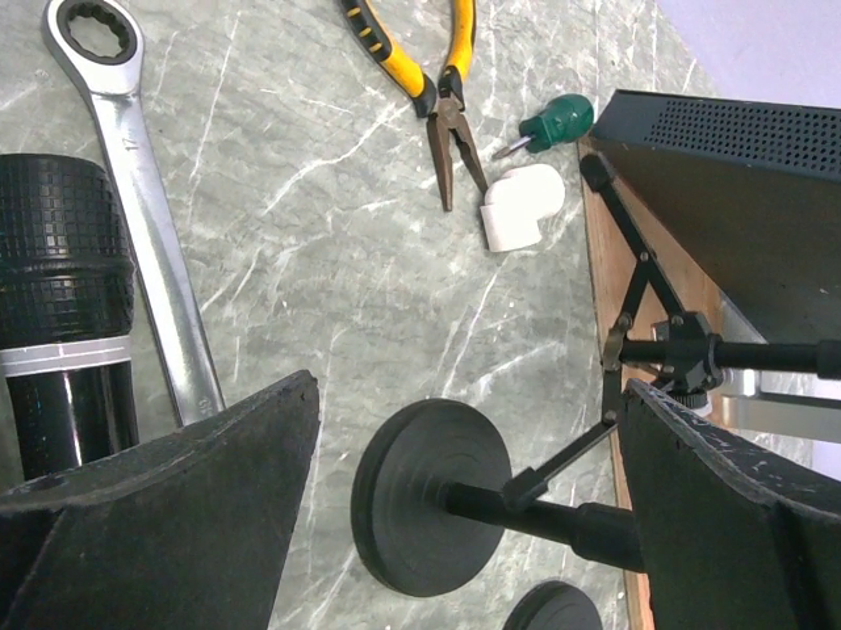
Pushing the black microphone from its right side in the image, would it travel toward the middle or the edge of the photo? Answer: The edge
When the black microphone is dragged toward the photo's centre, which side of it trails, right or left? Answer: Left
